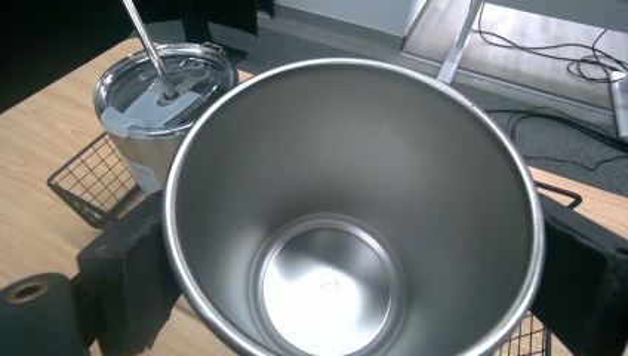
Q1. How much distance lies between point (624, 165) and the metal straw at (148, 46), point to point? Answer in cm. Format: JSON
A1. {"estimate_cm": 172.7}

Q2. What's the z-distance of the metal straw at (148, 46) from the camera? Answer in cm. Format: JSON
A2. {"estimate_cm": 18.9}

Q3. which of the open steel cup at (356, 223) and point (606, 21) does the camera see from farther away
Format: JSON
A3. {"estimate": "point (606, 21)"}

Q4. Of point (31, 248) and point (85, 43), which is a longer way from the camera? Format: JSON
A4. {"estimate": "point (85, 43)"}

